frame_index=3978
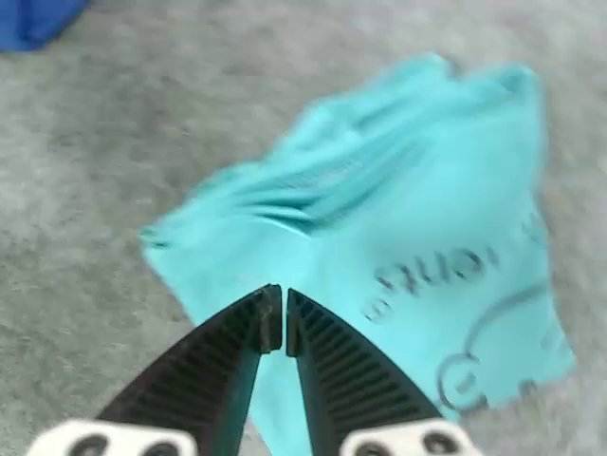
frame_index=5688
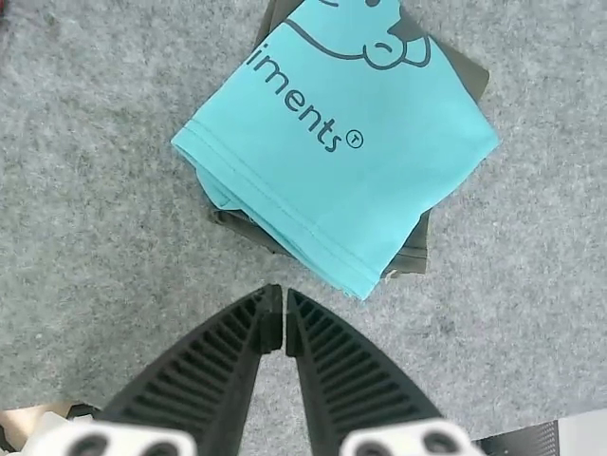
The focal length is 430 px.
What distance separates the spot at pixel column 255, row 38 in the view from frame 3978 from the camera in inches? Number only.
6.6
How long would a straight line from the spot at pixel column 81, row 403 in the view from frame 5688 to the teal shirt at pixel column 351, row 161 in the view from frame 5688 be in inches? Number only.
8.8
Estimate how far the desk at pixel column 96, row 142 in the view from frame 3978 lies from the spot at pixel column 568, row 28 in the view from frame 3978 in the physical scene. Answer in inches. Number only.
7.7
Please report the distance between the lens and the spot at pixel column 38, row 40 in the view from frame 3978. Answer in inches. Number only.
6.3
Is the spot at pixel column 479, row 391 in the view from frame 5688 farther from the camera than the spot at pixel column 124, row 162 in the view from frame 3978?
Yes
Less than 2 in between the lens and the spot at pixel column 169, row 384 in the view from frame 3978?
No
